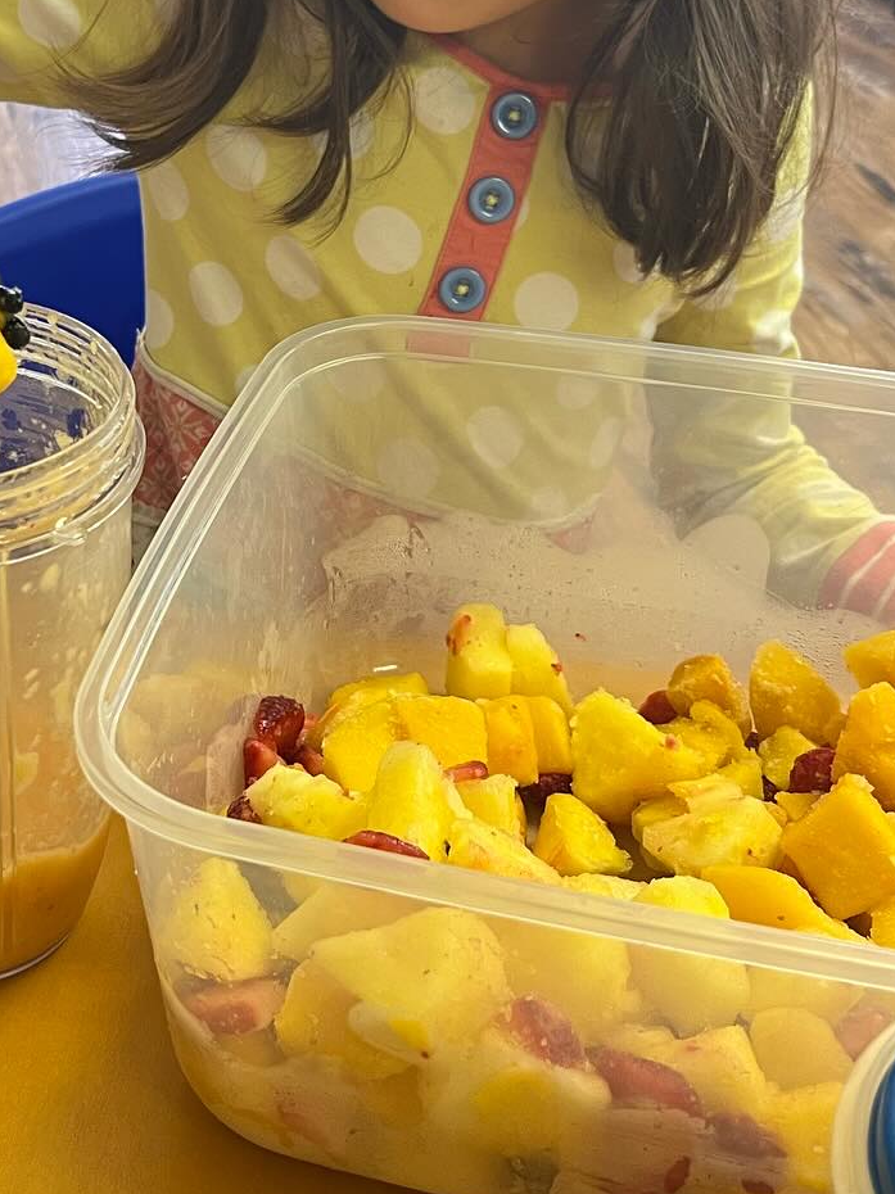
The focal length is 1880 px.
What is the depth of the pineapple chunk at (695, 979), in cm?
43.8
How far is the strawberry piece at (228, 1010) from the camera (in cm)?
48.2
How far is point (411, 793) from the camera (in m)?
0.513
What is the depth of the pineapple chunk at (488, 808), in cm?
55.9
